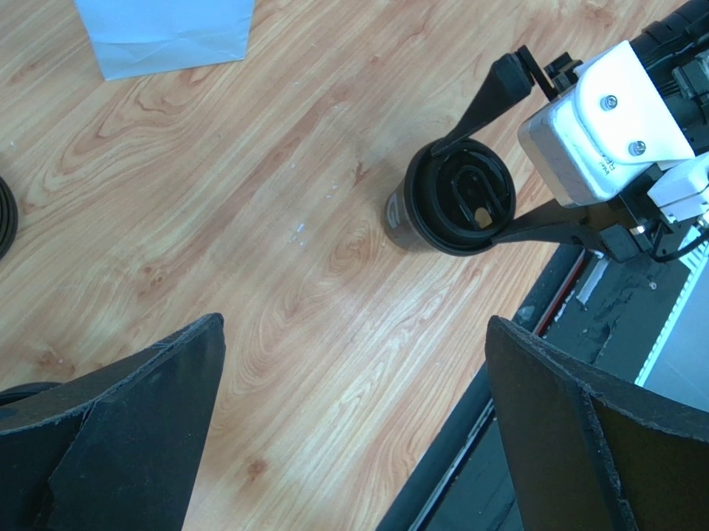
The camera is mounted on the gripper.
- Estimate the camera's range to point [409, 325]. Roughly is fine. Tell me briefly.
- Roughly 43 centimetres.
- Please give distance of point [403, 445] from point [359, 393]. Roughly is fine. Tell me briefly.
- Close to 6 centimetres.
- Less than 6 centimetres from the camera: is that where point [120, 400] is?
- no
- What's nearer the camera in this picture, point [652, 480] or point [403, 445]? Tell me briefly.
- Going with point [652, 480].
